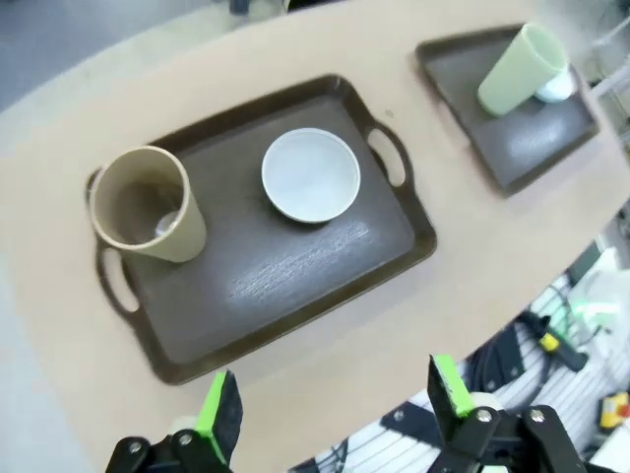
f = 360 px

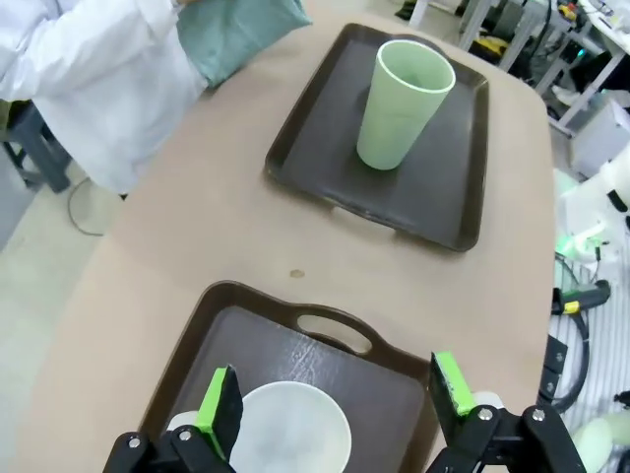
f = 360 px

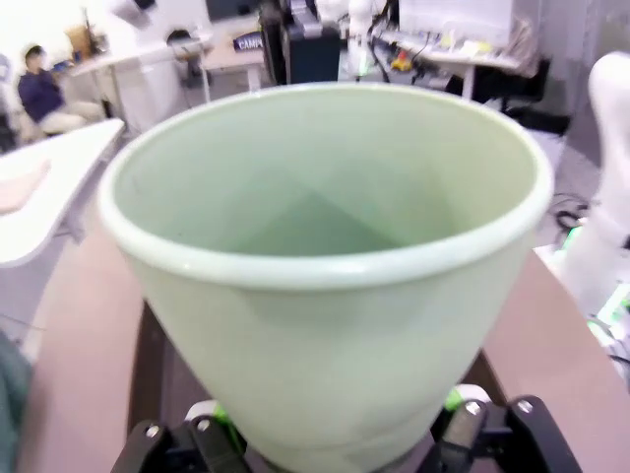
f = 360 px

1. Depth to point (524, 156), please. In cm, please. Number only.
6.5
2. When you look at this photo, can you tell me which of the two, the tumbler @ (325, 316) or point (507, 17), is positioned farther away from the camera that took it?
point (507, 17)
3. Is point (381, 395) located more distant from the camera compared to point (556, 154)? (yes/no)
no
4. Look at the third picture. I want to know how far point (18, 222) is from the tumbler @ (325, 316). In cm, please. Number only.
74.8
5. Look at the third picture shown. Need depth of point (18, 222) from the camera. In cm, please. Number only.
52.3
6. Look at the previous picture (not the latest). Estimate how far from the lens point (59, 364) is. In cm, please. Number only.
32.2
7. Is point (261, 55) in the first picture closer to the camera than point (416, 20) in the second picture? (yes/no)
yes
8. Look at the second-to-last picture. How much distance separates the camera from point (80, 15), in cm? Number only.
27.4
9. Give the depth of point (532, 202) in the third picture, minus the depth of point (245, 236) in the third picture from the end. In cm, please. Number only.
-37.7
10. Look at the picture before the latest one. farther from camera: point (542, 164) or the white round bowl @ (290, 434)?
point (542, 164)
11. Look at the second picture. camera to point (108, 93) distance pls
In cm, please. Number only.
41.7
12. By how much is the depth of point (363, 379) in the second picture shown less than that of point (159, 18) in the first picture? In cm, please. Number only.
107.4
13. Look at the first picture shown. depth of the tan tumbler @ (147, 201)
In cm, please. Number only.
36.8
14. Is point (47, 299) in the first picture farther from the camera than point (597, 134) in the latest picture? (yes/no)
no
